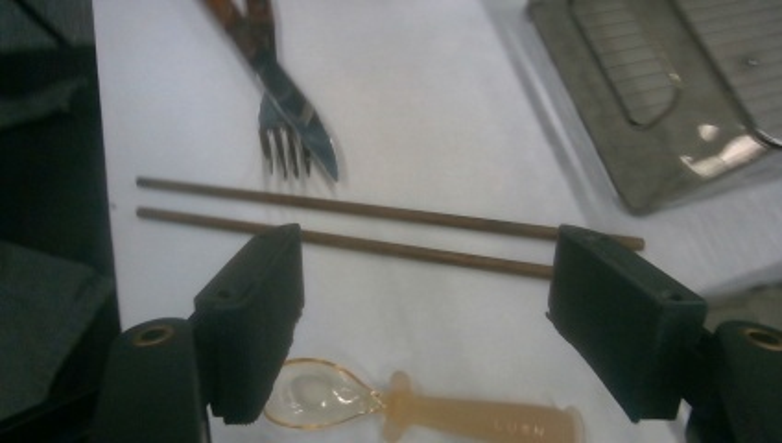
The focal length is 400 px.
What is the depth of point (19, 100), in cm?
30.8
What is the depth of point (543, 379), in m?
0.181
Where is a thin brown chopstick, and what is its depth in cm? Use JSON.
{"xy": [530, 270], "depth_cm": 19.6}
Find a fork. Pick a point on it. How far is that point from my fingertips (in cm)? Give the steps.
Where the fingertips would meet: pixel (422, 245), depth ≈ 11.2 cm
Fork: pixel (283, 146), depth ≈ 20.6 cm
Ahead = object depth − fingertip depth = 20.6 − 11.2 = 9.4 cm
Right of the fingertips ≈ -6.4 cm
Down from the fingertips ≈ -4.5 cm
Straight-line distance = √(ahead² + right² + down²) = √(9.4² + (-6.4)² + (-4.5)²) = 12.2 cm
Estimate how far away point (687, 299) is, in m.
0.064
